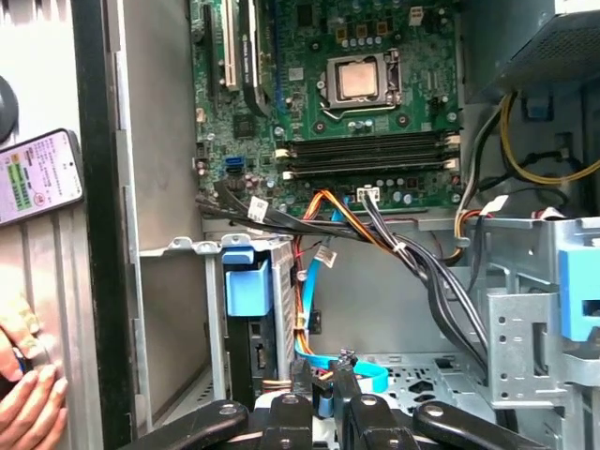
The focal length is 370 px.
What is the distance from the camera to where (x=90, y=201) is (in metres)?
0.20

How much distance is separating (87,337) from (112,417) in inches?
9.03

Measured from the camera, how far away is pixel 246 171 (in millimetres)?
353

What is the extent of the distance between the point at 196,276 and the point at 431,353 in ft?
0.78

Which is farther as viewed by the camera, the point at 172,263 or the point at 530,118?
the point at 530,118

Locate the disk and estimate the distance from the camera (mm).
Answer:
(255,354), 219 mm

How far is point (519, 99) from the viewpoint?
1.083ft

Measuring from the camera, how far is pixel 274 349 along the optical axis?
0.747 feet

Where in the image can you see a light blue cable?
(374,374)

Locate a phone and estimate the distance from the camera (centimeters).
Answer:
(37,177), 38.7 centimeters

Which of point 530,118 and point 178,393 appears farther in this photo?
point 530,118

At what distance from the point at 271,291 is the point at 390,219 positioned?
0.495ft

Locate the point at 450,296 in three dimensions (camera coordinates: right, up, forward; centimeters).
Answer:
(10.5, -4.7, 25.8)

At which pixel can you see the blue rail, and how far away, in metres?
(247, 286), 0.214 metres

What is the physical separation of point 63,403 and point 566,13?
1.798ft

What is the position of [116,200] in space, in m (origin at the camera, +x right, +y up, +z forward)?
(-0.102, 0.016, 0.205)

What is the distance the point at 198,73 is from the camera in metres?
0.36

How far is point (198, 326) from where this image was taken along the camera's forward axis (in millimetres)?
344

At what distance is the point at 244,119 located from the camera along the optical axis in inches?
13.82

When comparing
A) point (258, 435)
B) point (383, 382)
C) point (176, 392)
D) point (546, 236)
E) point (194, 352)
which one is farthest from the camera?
point (194, 352)

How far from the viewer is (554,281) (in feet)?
0.63
